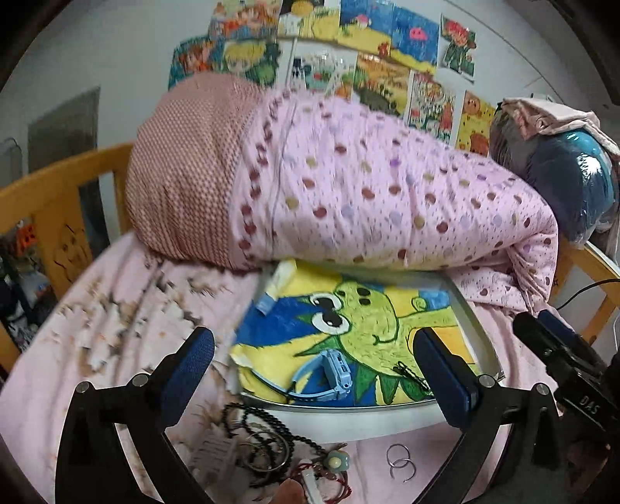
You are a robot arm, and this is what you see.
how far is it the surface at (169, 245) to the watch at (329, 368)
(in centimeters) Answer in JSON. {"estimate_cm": 31.3}
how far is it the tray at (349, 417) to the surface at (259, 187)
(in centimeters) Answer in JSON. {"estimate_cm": 30.6}
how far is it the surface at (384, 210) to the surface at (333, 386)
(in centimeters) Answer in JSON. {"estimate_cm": 23.5}
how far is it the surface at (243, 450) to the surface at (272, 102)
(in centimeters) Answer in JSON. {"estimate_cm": 50.5}
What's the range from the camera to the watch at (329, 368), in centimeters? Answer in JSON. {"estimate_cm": 23.2}
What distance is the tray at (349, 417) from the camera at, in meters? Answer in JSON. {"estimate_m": 0.215}
